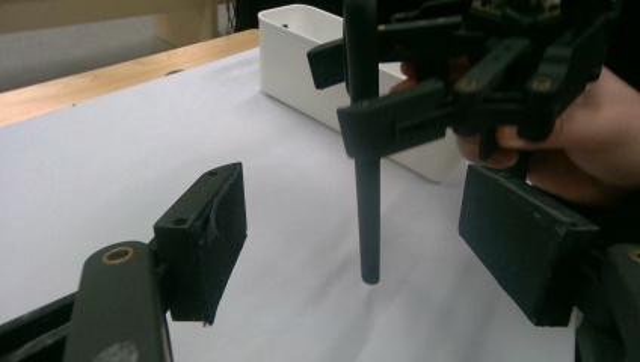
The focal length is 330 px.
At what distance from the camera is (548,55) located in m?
0.123

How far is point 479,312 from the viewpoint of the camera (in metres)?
0.247

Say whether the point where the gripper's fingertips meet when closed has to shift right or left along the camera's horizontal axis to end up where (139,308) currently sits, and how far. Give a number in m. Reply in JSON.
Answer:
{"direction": "left", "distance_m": 0.038}

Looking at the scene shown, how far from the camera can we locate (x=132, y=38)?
2.023 metres

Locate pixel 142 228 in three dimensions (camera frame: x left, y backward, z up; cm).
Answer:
(13.7, -25.1, -3.6)

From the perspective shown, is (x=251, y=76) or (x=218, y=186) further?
(x=251, y=76)

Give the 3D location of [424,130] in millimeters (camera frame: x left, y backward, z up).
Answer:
(-40, -125, 19)

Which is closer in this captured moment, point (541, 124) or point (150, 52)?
point (541, 124)

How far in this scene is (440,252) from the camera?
0.927 ft

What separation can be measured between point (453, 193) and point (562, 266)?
11.37 inches

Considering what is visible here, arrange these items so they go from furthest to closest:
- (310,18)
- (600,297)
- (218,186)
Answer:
1. (310,18)
2. (218,186)
3. (600,297)

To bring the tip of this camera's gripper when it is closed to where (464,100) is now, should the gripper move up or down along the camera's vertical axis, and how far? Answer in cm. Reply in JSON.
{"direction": "up", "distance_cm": 3.1}

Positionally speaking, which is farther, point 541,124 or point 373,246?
point 373,246

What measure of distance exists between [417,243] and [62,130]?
1.152 feet

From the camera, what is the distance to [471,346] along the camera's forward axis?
0.744 feet

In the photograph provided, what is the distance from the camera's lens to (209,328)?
20.7 cm

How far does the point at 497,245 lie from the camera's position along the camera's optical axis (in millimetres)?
84

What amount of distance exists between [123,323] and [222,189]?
4.0 cm

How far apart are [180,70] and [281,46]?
0.637ft

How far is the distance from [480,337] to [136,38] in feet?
7.936

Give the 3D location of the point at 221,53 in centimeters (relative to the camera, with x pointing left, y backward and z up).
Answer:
(16.3, -53.7, 21.0)

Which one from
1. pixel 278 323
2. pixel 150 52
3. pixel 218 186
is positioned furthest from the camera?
pixel 150 52

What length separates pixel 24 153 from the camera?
0.937 feet

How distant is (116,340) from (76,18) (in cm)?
169.4

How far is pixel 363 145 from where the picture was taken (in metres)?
0.125

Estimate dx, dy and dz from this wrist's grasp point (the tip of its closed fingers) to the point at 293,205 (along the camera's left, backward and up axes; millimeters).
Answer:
(34, -183, -20)

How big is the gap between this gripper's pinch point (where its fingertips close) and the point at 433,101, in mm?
46
